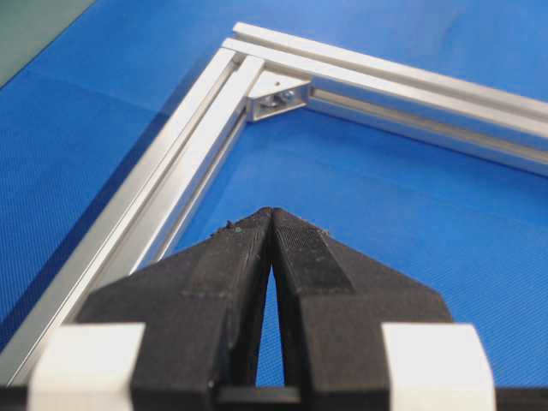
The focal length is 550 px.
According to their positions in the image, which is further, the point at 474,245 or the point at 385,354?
the point at 474,245

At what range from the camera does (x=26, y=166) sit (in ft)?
0.98

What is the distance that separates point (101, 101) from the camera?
1.099 feet

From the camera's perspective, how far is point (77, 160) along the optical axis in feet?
1.00

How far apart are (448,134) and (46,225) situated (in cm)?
22.6

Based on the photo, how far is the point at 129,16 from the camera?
39.4 cm

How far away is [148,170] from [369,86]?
0.14 meters

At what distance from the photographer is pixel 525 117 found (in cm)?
30.8

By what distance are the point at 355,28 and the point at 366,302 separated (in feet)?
1.18

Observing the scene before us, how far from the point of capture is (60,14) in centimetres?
39.1

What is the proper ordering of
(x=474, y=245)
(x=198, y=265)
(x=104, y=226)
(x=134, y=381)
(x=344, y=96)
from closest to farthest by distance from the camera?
(x=134, y=381) < (x=198, y=265) < (x=104, y=226) < (x=474, y=245) < (x=344, y=96)

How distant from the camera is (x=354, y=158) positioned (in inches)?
12.42

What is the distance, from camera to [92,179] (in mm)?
296

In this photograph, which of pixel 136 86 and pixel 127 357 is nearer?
pixel 127 357

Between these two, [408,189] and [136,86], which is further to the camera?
[136,86]

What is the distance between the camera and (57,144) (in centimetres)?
31.1

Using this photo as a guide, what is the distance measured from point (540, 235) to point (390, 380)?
264mm

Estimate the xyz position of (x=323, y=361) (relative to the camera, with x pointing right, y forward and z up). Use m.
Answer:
(0.007, 0.063, -0.019)

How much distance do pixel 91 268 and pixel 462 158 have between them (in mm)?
217

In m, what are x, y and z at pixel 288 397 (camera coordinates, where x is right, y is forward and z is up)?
(0.003, 0.068, -0.024)

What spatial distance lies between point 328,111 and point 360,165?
4.4 cm

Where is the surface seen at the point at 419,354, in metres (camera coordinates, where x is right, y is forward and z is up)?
(0.018, 0.064, -0.018)

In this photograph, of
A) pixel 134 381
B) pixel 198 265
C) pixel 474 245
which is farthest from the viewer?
pixel 474 245
